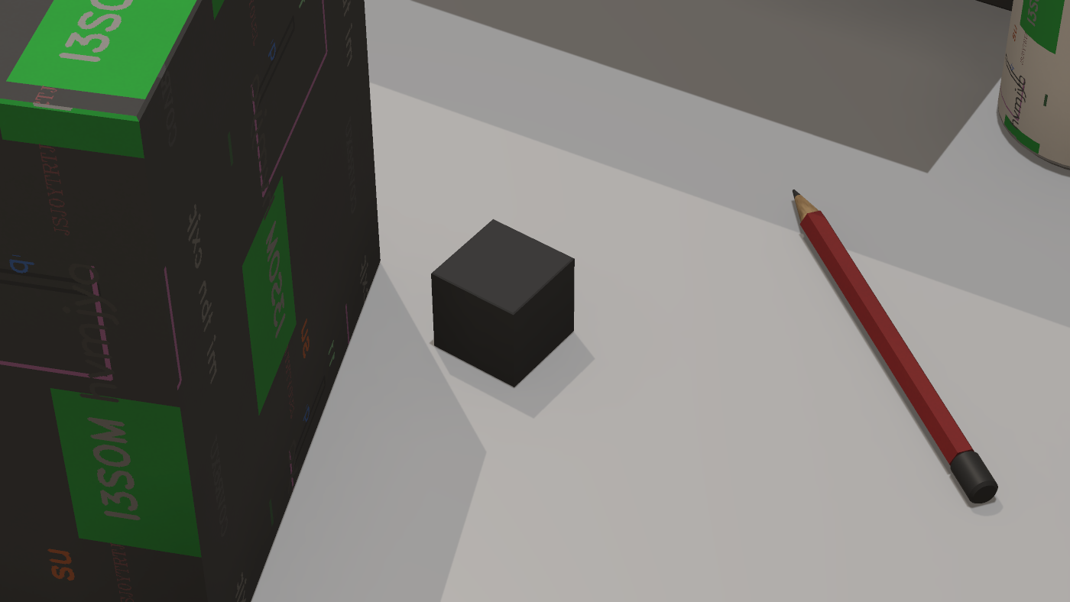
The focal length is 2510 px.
I need the actual distance from the pencil at column 897, row 356 to the block at column 503, row 302, not the on-screen one.
1: 12.3 cm 2: 24.3 cm
1
I'd like the distance from the camera to the pencil at column 897, row 356.
1: 77.0 cm 2: 37.2 cm 3: 17.9 cm
1
dist the spot at column 128, row 101 to the spot at column 533, row 459?
1: 34.2 cm 2: 23.2 cm
2
Find the distance between the block at column 503, row 302 and the camera.
1: 132.7 cm 2: 75.5 cm
2
Need depth of the spot at column 111, row 564 from the camera.
1: 45.1 cm 2: 66.2 cm 3: 20.9 cm 4: 30.7 cm
2
If I drew a straight line from the spot at column 251, row 415 to the spot at column 283, row 482, how long would it be?
1: 9.8 cm 2: 5.0 cm
2
Quick sanity check: the spot at column 128, row 101 more than 25 cm out from the camera?
1: Yes 2: No
1
